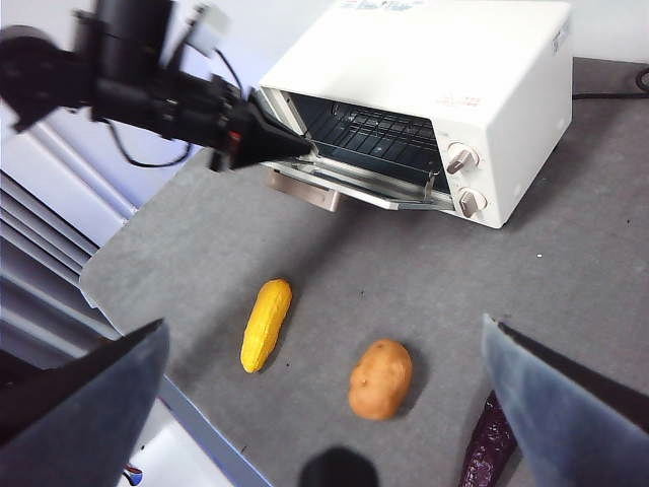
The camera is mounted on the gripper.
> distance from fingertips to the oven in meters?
0.421
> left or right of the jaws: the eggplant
right
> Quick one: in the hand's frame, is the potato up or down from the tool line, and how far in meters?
0.243 down
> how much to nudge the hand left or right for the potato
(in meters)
0.055 to the right
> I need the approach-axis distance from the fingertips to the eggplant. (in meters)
0.223
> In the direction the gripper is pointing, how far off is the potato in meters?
0.290
